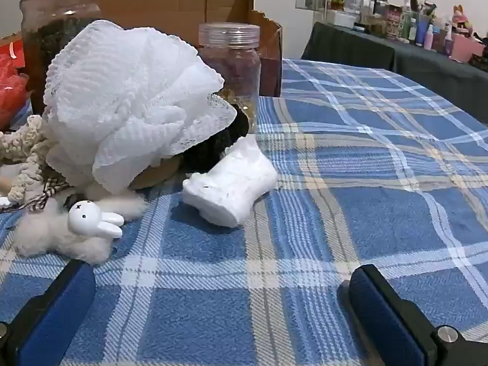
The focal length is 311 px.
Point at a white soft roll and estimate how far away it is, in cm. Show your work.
Position in the image: (231, 184)
Endpoints: (215, 164), (251, 210)
Span in the image = sqrt((251 - 215)**2 + (210 - 164)**2) = 58 px
Real span ~ 2.7 cm
Depth = focal length * real span / span in the image = 311 * 2.7 / 58 = 14.5 cm
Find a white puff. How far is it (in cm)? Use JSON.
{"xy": [134, 109], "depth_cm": 11.5}
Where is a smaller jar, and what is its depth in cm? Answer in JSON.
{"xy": [229, 64], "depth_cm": 18.4}
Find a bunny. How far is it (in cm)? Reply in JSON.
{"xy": [78, 229], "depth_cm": 10.9}
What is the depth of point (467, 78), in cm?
68.4
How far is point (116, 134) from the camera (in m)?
0.116
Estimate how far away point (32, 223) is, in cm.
11.4
